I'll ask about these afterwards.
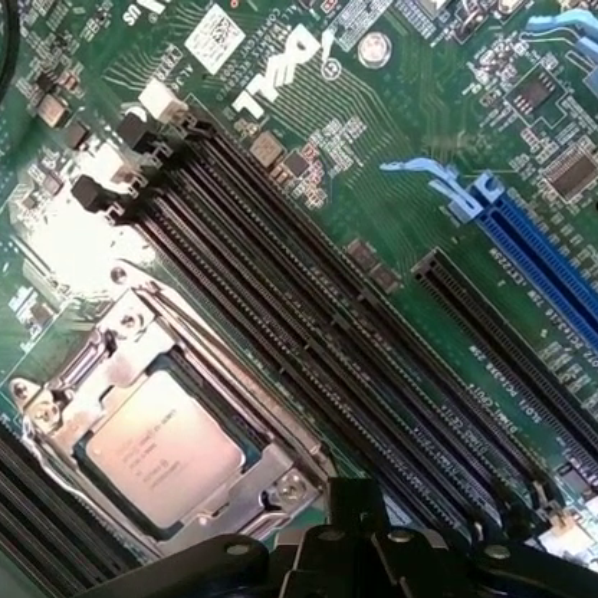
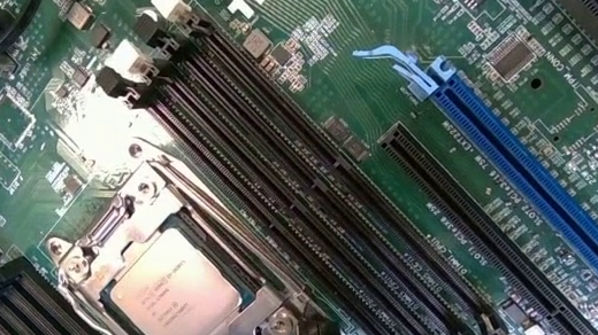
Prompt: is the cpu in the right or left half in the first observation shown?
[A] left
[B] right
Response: [A] left

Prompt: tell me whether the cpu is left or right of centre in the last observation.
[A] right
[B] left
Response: [B] left

